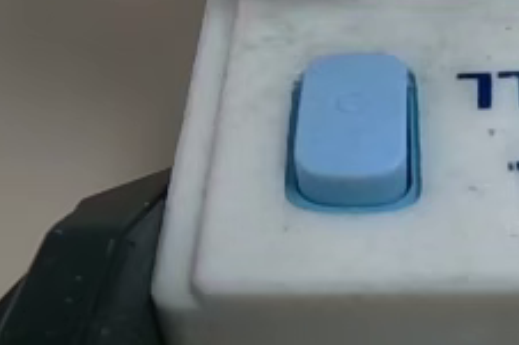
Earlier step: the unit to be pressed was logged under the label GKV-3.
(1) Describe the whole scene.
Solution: A close view shows a scuffed white plastic object with a raised blue button-like piece on it and partly cut-off dark blue markings at the right. A dark piece, probably part of the gripper, is at the lower left. The background is a plain grey-brown.
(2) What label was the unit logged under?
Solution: GKV-3
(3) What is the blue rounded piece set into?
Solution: The blue rounded piece is set into the surface of a white plastic object.
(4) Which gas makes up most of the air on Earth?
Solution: Nitrogen
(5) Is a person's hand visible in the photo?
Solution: No, there is no hand in view.
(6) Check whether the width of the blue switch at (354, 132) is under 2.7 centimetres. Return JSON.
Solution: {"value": true}
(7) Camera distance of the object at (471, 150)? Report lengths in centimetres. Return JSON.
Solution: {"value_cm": 8.8}
